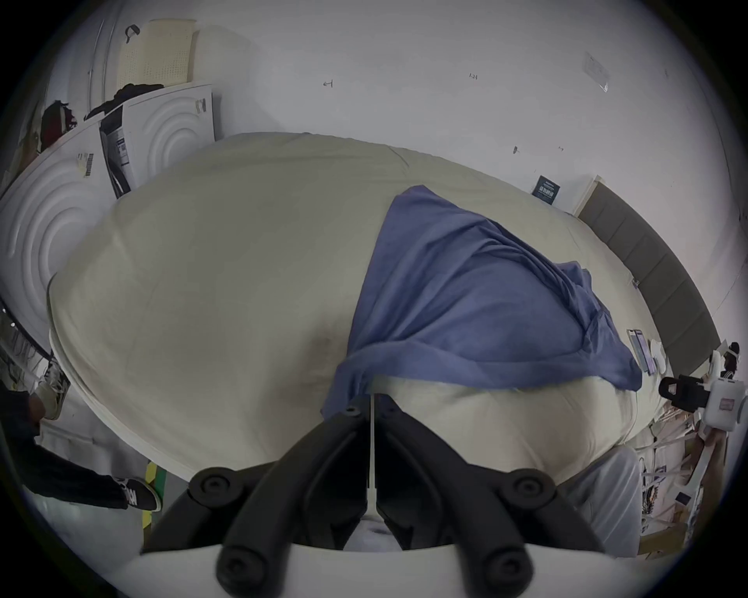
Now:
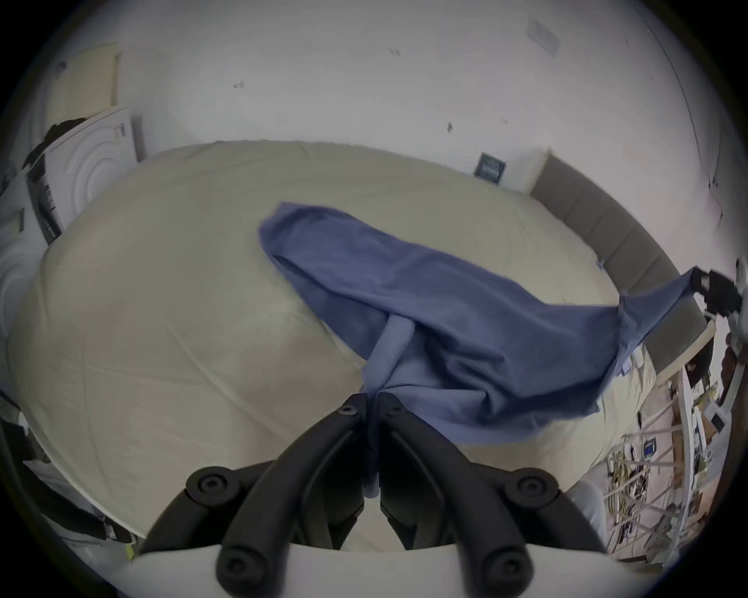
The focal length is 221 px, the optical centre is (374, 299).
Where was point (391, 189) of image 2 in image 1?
[482, 199]
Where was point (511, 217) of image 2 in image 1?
[568, 236]
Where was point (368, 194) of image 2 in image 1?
[468, 200]
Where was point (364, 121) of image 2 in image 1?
[441, 134]
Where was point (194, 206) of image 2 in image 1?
[317, 180]
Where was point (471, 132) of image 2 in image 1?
[532, 156]
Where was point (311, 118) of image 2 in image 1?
[393, 125]
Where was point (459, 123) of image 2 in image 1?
[522, 146]
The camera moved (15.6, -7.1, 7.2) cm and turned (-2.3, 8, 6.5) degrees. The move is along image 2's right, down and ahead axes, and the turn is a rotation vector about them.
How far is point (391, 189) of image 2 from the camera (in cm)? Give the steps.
Same point in image 1: (482, 199)
Lens distortion: too large to triangulate
Estimated depth ~ 51.0 cm
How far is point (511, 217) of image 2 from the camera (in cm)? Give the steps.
Same point in image 1: (568, 236)
Lens distortion: too large to triangulate
Estimated depth ~ 61.8 cm
